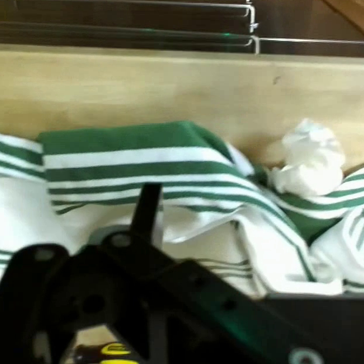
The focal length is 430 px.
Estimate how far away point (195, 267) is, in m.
0.097
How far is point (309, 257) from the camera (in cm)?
42.5
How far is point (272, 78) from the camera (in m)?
0.376
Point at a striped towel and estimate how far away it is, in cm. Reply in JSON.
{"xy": [145, 171], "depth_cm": 36.6}
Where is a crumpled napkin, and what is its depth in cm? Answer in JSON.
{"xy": [310, 160], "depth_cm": 37.1}
